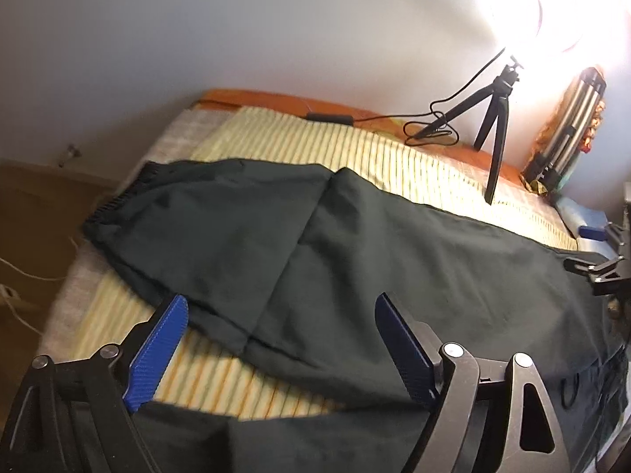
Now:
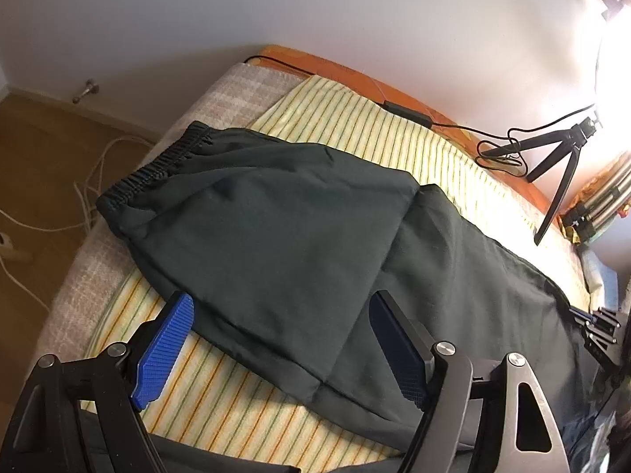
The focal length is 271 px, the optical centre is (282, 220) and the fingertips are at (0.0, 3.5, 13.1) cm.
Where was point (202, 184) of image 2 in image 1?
[148, 200]
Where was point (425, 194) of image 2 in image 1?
[336, 177]
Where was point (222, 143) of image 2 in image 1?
[165, 172]
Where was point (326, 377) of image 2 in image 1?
[252, 330]
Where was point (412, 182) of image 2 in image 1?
[323, 171]
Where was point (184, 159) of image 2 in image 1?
[138, 187]
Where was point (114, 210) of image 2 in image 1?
[92, 228]
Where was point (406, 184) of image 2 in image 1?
[316, 173]
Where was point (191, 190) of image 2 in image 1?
[141, 205]
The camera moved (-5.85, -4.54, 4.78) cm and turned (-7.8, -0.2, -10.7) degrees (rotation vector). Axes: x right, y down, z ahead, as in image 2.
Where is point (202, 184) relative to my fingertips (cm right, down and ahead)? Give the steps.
Same point in image 1: (148, 200)
Lens distortion: too large to triangulate
Depth ≈ 16.6 cm
Right of the camera ≈ -5.1 cm
Down from the camera ≈ -2.3 cm
Offset = (right, down, depth) − fingertips = (-5.1, -2.3, 16.6) − (0.0, 3.5, 13.1) = (-5.1, -5.8, 3.5) cm
Between the fingers? no
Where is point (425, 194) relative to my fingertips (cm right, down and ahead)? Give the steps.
Same point in image 1: (336, 177)
Lens distortion: too large to triangulate
Depth ≈ 21.2 cm
Right of the camera ≈ 12.5 cm
Down from the camera ≈ -2.2 cm
Offset = (right, down, depth) − fingertips = (12.5, -2.2, 21.2) − (0.0, 3.5, 13.1) = (12.5, -5.7, 8.1) cm
Between the fingers? no
